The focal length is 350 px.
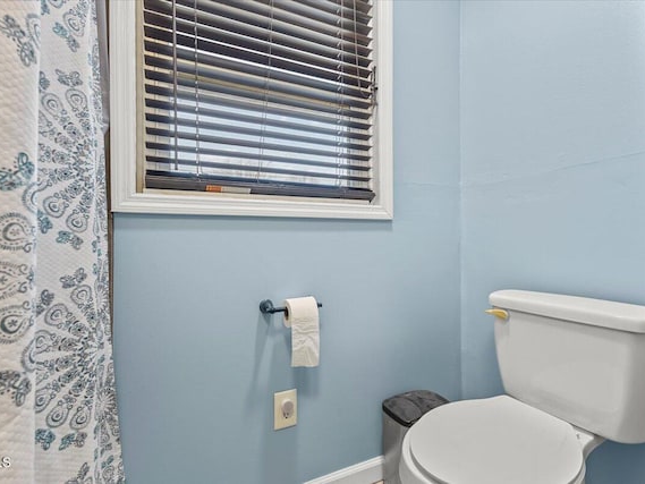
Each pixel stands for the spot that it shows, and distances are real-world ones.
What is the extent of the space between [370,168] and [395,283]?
451 millimetres

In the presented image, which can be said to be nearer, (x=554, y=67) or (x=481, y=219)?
(x=554, y=67)

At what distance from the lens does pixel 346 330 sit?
1245mm

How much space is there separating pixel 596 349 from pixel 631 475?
1.40 ft

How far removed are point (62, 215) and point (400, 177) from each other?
1082mm

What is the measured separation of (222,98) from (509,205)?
1.07m

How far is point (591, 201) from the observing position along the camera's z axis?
1089 mm

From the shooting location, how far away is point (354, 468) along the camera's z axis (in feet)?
4.10

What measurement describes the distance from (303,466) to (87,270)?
0.94 meters

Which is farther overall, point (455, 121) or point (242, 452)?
point (455, 121)

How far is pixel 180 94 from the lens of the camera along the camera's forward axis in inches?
40.7

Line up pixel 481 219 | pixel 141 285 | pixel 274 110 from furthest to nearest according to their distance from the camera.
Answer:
pixel 481 219 > pixel 274 110 > pixel 141 285

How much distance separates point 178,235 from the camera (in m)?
1.00

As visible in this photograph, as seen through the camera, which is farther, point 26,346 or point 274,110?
point 274,110

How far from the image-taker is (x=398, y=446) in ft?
3.93

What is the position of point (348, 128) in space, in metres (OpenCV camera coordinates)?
(0.10, -0.42, 1.31)

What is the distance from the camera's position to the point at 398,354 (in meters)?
1.35

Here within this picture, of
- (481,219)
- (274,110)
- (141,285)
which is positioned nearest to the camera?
(141,285)

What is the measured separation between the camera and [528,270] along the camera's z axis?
4.10 ft

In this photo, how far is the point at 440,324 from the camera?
1.44m

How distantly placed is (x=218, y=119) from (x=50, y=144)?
1.80 feet

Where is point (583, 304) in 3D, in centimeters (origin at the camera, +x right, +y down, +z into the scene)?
(71, 17, 98)

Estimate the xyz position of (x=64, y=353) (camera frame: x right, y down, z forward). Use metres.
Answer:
(-0.48, 0.21, 0.64)
